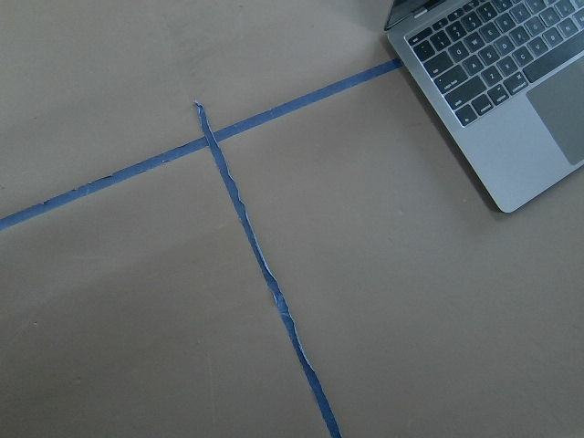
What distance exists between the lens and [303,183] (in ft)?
1.332

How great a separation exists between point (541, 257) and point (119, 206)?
0.406 metres

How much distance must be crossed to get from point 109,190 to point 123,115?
0.238ft

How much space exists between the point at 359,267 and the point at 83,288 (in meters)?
0.257

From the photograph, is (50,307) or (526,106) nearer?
(50,307)

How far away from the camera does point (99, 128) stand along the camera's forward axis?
1.315 feet

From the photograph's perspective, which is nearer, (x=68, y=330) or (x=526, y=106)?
(x=68, y=330)

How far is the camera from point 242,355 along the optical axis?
0.393m

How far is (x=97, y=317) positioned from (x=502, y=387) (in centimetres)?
38.4

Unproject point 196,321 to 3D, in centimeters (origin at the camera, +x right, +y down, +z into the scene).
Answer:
(-8.9, 9.3, 39.3)

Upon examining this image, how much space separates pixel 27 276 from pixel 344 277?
0.959ft

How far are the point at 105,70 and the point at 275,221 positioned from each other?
0.712 ft

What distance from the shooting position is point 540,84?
41.5 centimetres

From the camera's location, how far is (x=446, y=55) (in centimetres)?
41.1

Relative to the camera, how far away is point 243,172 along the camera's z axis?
404mm

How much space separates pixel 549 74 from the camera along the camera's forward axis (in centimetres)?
41.7

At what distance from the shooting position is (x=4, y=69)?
15.78 inches

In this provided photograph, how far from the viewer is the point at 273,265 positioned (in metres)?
0.400

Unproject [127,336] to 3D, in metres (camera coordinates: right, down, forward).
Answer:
(-0.151, 0.105, 0.389)

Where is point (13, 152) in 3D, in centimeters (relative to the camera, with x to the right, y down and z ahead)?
(-26.1, -6.4, 39.6)
